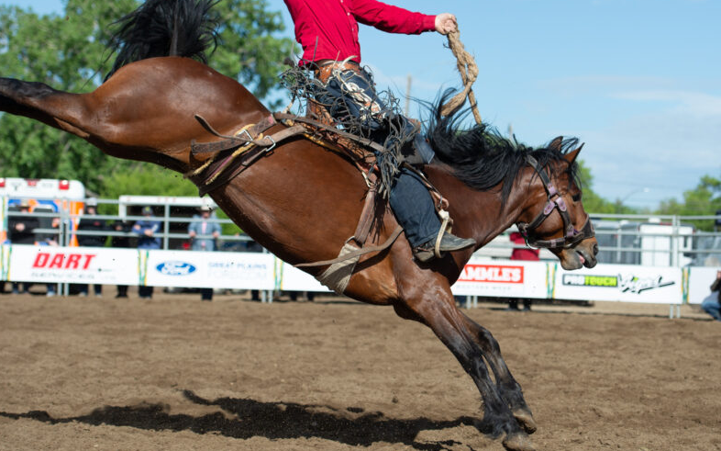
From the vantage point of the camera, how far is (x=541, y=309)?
16.2m

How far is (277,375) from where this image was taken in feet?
27.3

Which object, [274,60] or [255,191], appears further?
[274,60]

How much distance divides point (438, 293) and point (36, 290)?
14.4 m

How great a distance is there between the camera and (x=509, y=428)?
487cm

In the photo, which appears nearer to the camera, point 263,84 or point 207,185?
point 207,185

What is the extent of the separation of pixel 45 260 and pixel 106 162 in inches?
867

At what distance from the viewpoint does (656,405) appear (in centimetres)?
711

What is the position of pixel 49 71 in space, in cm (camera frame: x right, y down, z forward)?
(-1332, -661, 3384)

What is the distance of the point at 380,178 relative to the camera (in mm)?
5194

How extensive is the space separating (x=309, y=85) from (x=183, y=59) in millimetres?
836

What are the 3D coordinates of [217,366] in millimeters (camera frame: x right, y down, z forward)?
(-1567, 1542, 8745)

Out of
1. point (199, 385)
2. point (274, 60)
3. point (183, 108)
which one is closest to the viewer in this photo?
point (183, 108)

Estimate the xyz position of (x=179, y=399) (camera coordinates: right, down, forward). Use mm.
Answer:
(-1617, 1547, 7124)

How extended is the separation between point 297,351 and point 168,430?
155 inches

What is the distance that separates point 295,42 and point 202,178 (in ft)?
4.16

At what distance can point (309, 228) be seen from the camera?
5.11 metres

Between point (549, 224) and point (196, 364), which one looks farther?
point (196, 364)

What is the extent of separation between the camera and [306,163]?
16.7 feet

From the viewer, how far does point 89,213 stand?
2202cm

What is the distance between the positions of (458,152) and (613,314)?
401 inches

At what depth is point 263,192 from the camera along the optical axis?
5.06m

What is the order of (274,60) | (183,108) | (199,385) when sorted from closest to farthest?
(183,108) < (199,385) < (274,60)
